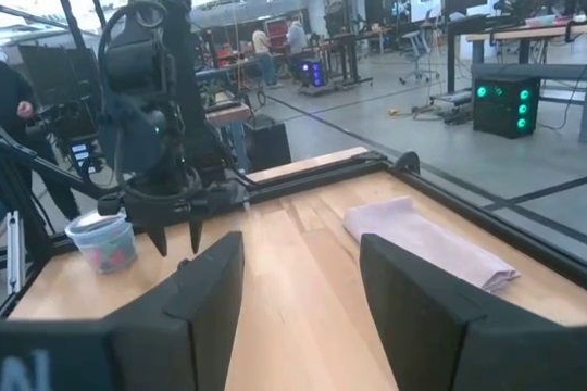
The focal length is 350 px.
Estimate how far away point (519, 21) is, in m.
3.12
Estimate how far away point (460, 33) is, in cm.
338.7
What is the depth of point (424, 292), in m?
0.07
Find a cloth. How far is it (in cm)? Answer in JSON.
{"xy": [389, 218], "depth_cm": 55.0}
